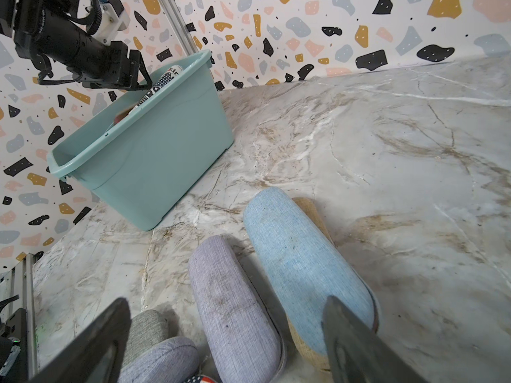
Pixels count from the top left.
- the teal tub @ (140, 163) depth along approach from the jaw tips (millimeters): 273
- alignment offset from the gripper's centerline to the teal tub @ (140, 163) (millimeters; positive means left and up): [141, -53]
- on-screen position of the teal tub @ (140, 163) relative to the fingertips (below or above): above
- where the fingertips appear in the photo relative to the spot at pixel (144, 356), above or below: above
